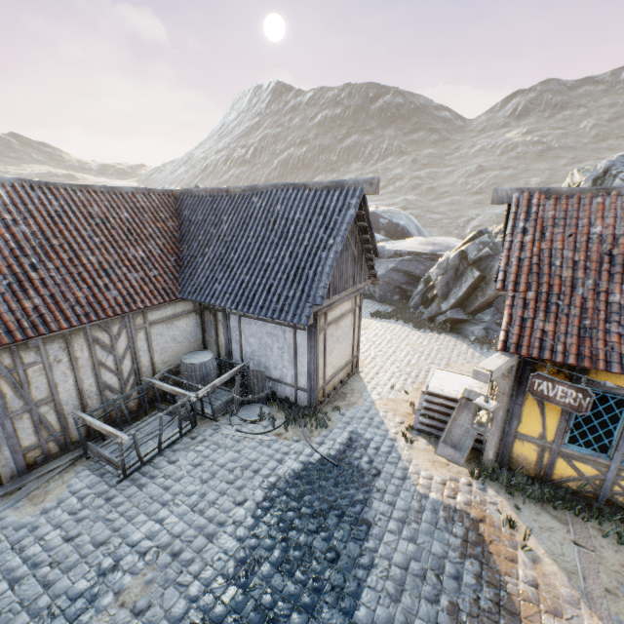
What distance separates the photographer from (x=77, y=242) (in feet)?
25.9

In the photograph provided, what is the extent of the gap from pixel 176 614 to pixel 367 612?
265cm

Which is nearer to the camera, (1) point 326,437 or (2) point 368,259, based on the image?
(1) point 326,437

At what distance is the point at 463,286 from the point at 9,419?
15.7 m

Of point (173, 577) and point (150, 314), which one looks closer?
point (173, 577)

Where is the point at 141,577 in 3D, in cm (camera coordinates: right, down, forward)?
(-261, 407, 478)

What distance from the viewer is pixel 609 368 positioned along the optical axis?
5.02 m

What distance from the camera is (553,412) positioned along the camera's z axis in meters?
5.94

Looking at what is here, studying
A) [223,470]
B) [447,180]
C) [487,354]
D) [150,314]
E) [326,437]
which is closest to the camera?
[223,470]

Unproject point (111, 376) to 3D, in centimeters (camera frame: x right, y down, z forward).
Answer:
(-499, 161, 777)

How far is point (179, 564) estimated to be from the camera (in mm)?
4969

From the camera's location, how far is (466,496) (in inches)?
243

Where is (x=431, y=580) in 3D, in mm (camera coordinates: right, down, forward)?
(1824, 4103, 4766)

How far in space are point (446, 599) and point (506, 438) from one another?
3.24 metres

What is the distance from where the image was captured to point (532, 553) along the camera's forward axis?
16.9 feet

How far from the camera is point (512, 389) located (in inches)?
245

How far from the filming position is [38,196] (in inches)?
312

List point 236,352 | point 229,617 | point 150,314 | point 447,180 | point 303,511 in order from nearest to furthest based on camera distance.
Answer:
point 229,617, point 303,511, point 150,314, point 236,352, point 447,180

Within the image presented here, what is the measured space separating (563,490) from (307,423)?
17.9 feet

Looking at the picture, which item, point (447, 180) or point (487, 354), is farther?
point (447, 180)

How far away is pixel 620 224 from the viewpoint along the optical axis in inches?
231

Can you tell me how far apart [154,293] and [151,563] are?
5.91 m

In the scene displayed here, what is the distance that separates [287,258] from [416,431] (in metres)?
5.51
